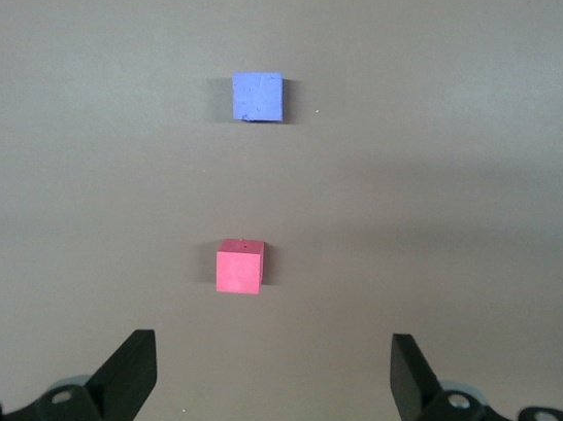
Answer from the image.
<question>Give the 3D distance separating the spot at 47,18 and the red cube seen at 241,266. Answer in a sentence.</question>
<answer>Measured in 3D, the distance from the spot at 47,18 to the red cube seen at 241,266 is 42.8 cm.</answer>
<question>What distance is the spot at 47,18 from the camera at? Answer in a sentence.</question>
<answer>The depth of the spot at 47,18 is 54.8 cm.</answer>
<question>For this image, determine the depth of the spot at 141,96. Answer in a sentence.</question>
<answer>Looking through the camera, the spot at 141,96 is about 56.6 cm away.</answer>
<question>Quick one: depth of the spot at 517,140? Answer in a sentence.</question>
<answer>Relative to the camera, the spot at 517,140 sits at a depth of 56.0 cm.</answer>
<question>If I drew a straight line from the spot at 141,96 to the spot at 340,213, how long would it be? Answer in a sentence.</question>
<answer>Between the spot at 141,96 and the spot at 340,213, the distance is 33.0 cm.</answer>
<question>What's the distance to the red cube seen at 241,266 from the camera position? Answer in a sentence.</question>
<answer>The distance from the camera to the red cube seen at 241,266 comes out to 55.5 cm.</answer>
<question>How far off is the spot at 90,248 from whoever took this picture? Answer in a sentence.</question>
<answer>Looking through the camera, the spot at 90,248 is about 61.8 cm away.</answer>
